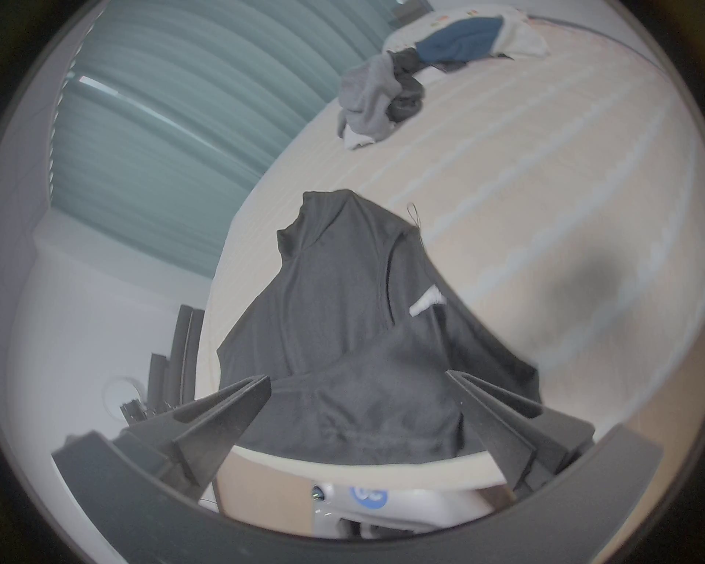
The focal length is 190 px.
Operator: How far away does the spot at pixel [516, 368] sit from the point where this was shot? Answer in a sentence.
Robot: Measured from the camera, the spot at pixel [516, 368] is 9.9 cm away.
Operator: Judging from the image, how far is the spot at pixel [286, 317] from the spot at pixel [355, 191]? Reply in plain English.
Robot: Straight-line distance, the spot at pixel [286, 317] to the spot at pixel [355, 191]: 23.6 cm.
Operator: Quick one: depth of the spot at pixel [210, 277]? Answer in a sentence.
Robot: The estimated depth of the spot at pixel [210, 277] from the camera is 226.2 cm.
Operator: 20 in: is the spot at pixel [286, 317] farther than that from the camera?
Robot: no
